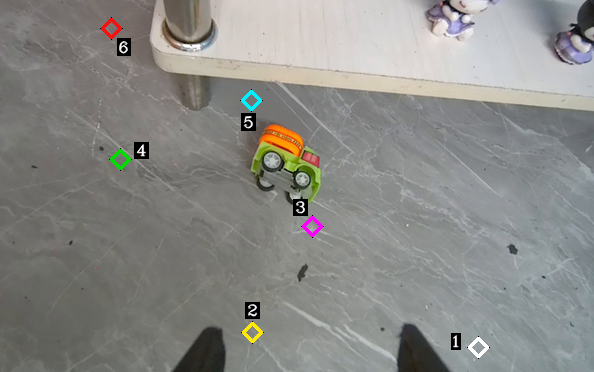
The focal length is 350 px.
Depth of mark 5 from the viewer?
27.1 centimeters.
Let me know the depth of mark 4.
23.6 centimeters.
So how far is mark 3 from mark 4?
13.4 centimeters.
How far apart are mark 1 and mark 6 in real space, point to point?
34.1 centimeters.
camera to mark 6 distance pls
26.8 centimeters.
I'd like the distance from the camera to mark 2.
21.8 centimeters.
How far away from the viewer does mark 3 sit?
24.7 centimeters.
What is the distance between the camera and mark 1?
24.1 centimeters.
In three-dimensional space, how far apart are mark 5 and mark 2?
15.2 centimeters.
